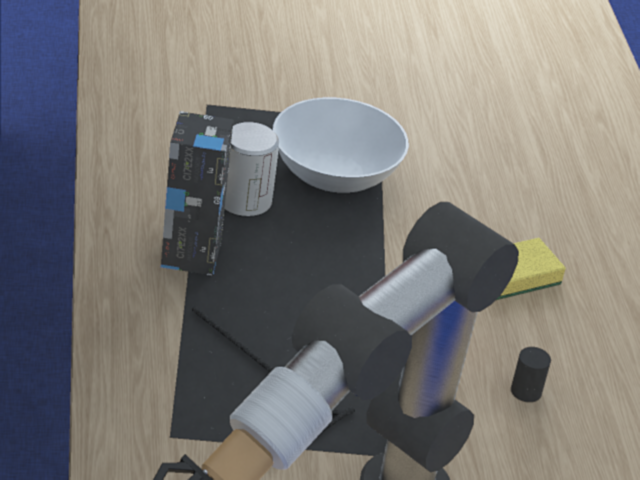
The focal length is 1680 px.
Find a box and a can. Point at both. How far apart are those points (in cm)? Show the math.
Box: at (196, 192), depth ≈ 209.1 cm
Can: at (251, 169), depth ≈ 222.2 cm
Difference across the image ≈ 7.2 cm
Depth difference = 222.2 - 209.1 = 13.1 cm
Total distance = √(difference across the image² + depth difference²) = √(7.2² + 13.1²) = 14.9 cm
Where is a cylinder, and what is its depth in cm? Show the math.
Position in the image: (530, 374)
Opposite edges: (523, 401), (537, 347)
Size in pixels = √((537 - 523)² + (401 - 347)²) = 56 px
True size ≈ 6.9 cm
Distance = focal length × true size / size in pixels = 1680 × 6.9 / 56 = 207.0 cm
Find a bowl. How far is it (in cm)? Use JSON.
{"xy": [340, 143], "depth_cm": 241.9}
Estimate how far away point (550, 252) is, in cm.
224.5
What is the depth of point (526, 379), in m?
2.03
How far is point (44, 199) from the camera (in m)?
3.31
